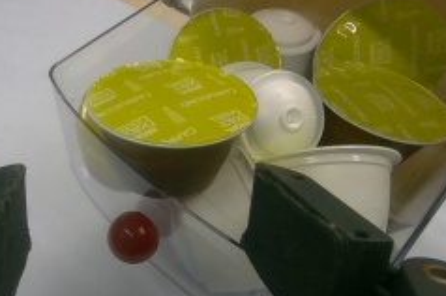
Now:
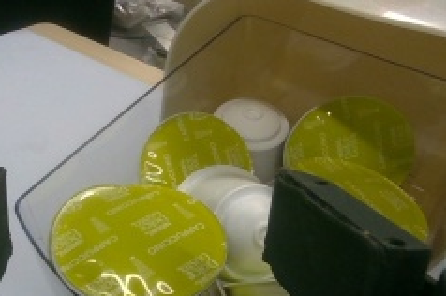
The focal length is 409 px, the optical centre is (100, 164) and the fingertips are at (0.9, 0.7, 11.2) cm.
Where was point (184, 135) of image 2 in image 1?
[216, 30]
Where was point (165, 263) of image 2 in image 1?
[197, 113]
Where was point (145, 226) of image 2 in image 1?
[178, 87]
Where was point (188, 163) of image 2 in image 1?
[218, 58]
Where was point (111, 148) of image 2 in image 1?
[142, 37]
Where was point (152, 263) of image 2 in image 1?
[184, 112]
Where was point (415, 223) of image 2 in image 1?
[442, 121]
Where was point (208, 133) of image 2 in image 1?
[241, 31]
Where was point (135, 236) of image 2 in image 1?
[168, 94]
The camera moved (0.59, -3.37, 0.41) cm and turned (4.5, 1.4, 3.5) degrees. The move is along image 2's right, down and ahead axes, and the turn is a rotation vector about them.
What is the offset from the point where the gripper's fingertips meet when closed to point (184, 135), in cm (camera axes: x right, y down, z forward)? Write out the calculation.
Match in image 1: (216, 30)
Lens distortion: small
Corrected for the turn = (216, 30) rotated by (-4.5, -1.4, -3.5) degrees = (196, 59)
Parallax in y = 59 - 135 = -76 px
Pixels from centre = 59 - 164 = -105 px
Depth = (focal length · move down - pixels from centre · move ahead) / parallax = (409 · (-3.37) - (-105) · 0.41) / (-76) = (-1378.33 - (-43.05)) / (-76) = -1335.28 / (-76) = 17.6 cm
Right of the camera = (x - centre x) · depth / focal length = (184 - 100) · 17.6 / 409 = 3.6 cm
Down from the camera = (y - centre y) · depth / focal length = (135 - 164) · 17.6 / 409 = -1.2 cm
From the fingertips = (right, down, depth) - fingertips = (3.6, -1.2, 17.6) - (0.9, 0.7, 11.2) = (2.7, -1.9, 6.4) cm
Between the fingers? no
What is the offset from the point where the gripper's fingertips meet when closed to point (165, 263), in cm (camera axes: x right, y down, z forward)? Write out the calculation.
Match in image 1: (197, 113)
Lens distortion: small
Corrected for the turn = (197, 113) rotated by (-4.5, -1.4, -3.5) degrees = (184, 140)
Parallax in y = 140 - 263 = -123 px
Pixels from centre = 140 - 164 = -24 px
Depth = (focal length · move down - pixels from centre · move ahead) / parallax = (409 · (-3.37) - (-24) · 0.41) / (-123) = (-1378.33 - (-9.84)) / (-123) = -1368.49 / (-123) = 11.1 cm
Right of the camera = (x - centre x) · depth / focal length = (165 - 100) · 11.1 / 409 = 1.8 cm
Down from the camera = (y - centre y) · depth / focal length = (263 - 164) · 11.1 / 409 = 2.7 cm
From the fingertips = (right, down, depth) - fingertips = (1.8, 2.7, 11.1) - (0.9, 0.7, 11.2) = (0.9, 2.0, -0.1) cm
Between the fingers? no
